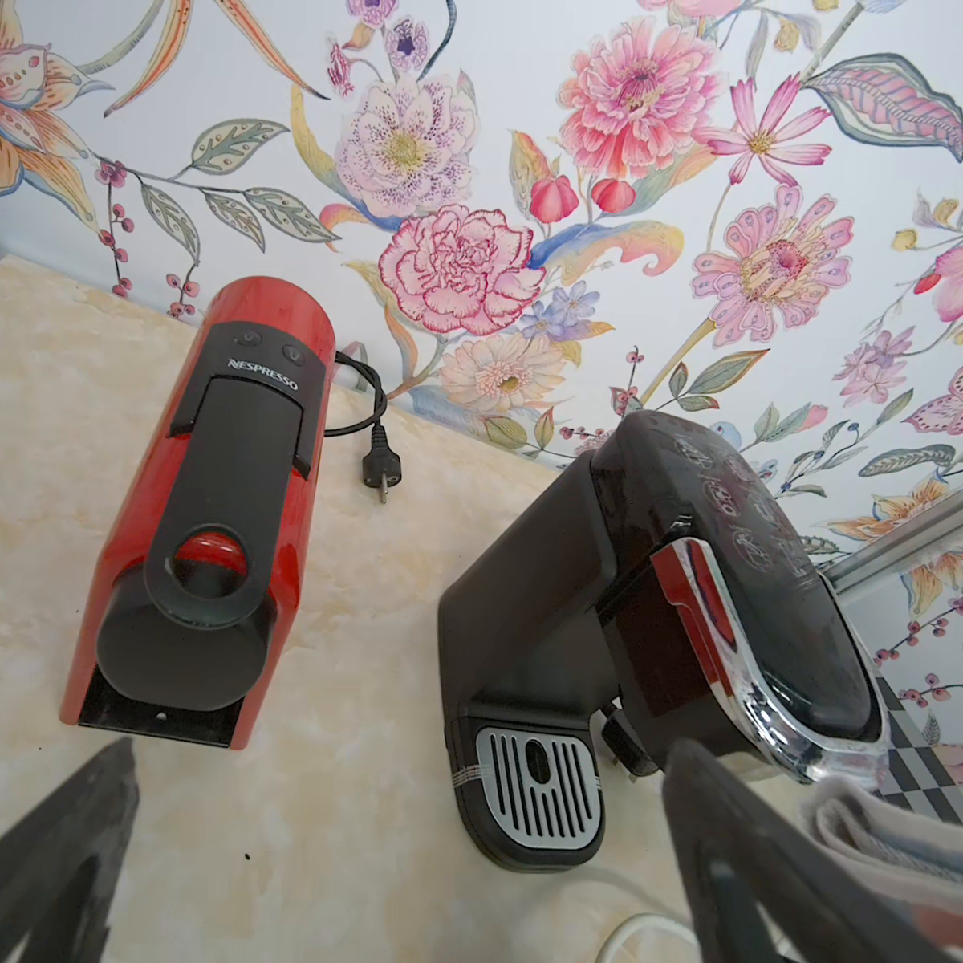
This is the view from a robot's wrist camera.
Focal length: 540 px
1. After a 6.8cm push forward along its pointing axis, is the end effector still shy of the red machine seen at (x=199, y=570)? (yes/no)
Yes
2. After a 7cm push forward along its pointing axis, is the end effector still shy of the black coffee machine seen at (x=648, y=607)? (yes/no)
Yes
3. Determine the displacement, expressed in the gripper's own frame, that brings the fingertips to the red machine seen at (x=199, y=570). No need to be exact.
Left by 7cm, down by 3cm, forward by 9cm
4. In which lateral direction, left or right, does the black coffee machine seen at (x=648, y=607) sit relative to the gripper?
Right
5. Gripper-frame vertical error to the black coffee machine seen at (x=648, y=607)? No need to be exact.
Down by 10cm
